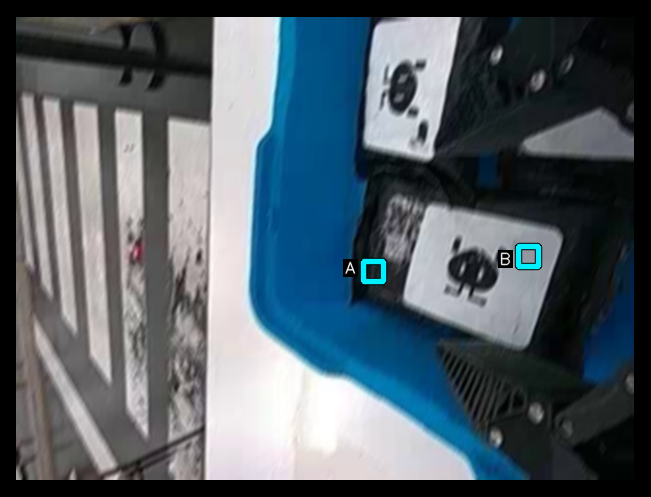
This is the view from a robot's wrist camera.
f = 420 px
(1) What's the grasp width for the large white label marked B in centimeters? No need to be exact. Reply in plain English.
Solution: About 7 centimetres across.
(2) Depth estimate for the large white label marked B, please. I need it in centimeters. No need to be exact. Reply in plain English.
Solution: Roughly 19 centimetres from the viewpoint.
